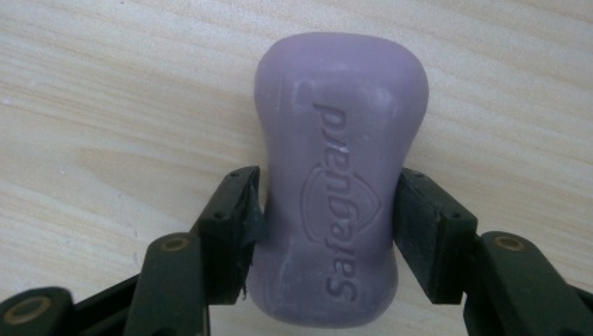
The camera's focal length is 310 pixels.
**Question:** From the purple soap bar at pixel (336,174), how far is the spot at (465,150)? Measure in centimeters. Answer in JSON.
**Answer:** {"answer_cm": 6.4}

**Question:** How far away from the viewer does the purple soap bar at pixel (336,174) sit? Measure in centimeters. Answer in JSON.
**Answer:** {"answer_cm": 7.5}

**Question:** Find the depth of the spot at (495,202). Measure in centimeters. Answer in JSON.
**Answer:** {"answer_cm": 11.4}

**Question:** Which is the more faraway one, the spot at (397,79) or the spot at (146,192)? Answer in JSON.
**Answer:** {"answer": "spot at (146,192)"}

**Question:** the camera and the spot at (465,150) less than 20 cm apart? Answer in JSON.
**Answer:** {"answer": true}

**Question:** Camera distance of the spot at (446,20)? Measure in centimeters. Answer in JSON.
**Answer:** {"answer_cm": 10.2}

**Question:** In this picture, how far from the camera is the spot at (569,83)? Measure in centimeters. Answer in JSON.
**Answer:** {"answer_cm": 10.5}

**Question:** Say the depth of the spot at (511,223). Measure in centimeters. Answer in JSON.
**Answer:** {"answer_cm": 11.6}

